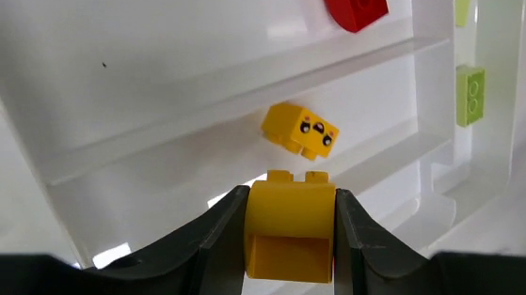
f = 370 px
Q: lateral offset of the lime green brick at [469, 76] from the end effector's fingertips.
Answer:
Right by 14.9 cm
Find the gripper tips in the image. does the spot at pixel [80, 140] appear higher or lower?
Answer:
Higher
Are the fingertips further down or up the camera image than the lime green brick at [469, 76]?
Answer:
Down
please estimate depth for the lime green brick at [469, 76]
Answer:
31.6 cm
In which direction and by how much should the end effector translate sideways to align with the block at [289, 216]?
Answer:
Right by 0.2 cm
